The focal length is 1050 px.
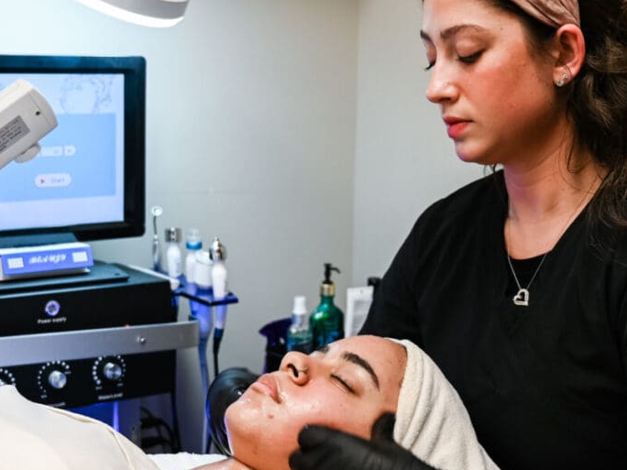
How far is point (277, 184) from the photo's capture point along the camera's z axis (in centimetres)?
254

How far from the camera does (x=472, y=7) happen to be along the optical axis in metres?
1.34

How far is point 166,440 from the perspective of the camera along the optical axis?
231 cm

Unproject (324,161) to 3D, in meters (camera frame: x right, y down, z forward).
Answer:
(0.03, -0.18, 2.61)

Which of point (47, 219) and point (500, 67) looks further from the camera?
point (47, 219)

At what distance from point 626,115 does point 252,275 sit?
4.33 ft

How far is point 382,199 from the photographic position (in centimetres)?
258

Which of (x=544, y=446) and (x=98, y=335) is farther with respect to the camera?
(x=98, y=335)

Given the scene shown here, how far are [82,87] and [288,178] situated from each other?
27.7 inches

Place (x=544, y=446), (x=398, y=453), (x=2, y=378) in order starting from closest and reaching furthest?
(x=398, y=453), (x=544, y=446), (x=2, y=378)

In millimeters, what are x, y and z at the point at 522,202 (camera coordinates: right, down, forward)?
(285, -44, 1437)

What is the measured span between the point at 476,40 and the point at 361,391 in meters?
0.46

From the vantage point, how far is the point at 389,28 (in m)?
2.53

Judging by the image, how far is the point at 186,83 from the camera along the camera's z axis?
7.75 ft

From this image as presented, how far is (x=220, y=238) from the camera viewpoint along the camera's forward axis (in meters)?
2.45

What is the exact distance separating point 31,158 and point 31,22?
904mm

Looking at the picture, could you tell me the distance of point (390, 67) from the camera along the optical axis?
99.4 inches

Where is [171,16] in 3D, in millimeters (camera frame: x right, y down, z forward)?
(-191, -293, 1432)

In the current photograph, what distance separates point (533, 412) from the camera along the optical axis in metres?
1.31

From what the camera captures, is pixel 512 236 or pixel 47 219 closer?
pixel 512 236

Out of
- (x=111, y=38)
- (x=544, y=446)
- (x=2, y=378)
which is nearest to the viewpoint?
(x=544, y=446)

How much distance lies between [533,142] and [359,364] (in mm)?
371

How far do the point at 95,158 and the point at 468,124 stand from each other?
909 mm
